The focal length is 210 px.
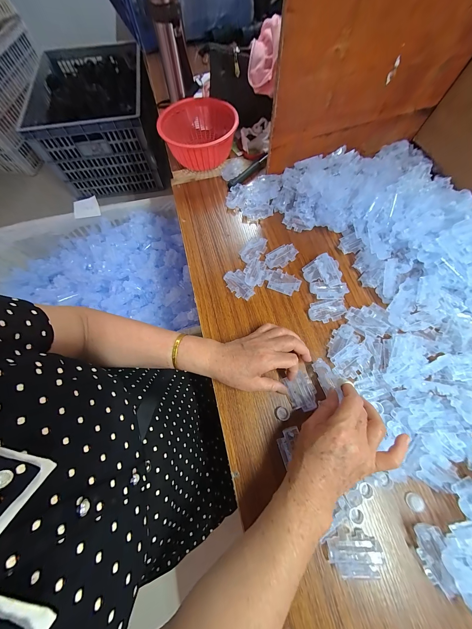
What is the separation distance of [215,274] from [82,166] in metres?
1.507

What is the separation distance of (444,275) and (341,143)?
0.385m

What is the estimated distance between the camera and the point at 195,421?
42.2 centimetres

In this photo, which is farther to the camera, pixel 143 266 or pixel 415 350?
pixel 143 266

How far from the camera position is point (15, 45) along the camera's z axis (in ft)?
4.690

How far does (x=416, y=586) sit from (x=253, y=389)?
0.315 m

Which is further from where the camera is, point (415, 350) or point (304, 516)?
point (415, 350)

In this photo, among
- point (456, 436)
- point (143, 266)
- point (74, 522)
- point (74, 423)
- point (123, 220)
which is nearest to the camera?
point (74, 522)

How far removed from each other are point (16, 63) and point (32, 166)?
0.667 m

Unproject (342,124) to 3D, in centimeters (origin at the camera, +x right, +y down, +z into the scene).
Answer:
(23.6, -42.2, 47.5)

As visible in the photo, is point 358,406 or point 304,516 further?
point 358,406

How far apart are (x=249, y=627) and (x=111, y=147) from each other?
1808 millimetres

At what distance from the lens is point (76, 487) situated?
177mm

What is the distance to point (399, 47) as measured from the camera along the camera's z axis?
38.1cm

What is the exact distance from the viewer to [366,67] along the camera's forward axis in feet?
1.292

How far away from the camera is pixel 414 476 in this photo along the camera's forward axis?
0.307 metres

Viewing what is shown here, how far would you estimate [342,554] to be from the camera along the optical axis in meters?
0.278

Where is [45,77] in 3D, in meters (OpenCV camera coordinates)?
(-1.348, -1.676, 1.506)

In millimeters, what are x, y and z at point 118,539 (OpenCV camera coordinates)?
(-103, 198, 188)

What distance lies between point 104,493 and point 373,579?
35.0cm

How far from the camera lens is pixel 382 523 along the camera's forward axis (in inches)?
11.73

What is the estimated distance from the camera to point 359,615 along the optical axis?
26.5 centimetres

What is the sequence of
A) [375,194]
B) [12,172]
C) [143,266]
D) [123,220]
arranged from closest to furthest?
[375,194], [143,266], [123,220], [12,172]
